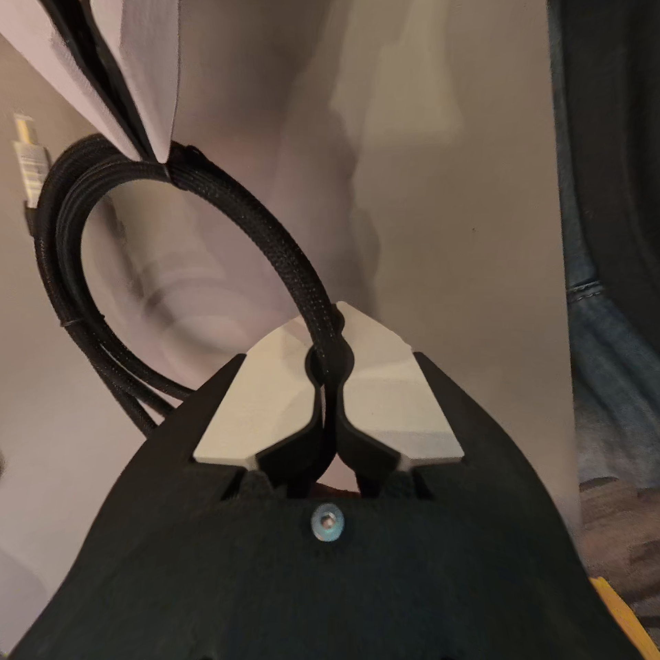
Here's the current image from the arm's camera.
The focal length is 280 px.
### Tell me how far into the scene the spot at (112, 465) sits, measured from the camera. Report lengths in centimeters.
approximately 20.6 centimeters

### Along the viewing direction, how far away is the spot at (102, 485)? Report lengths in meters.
approximately 0.212 meters

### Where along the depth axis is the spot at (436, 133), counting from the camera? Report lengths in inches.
approximately 5.7 inches

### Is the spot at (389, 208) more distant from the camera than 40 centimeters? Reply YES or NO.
NO

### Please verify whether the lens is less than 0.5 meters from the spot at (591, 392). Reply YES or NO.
YES

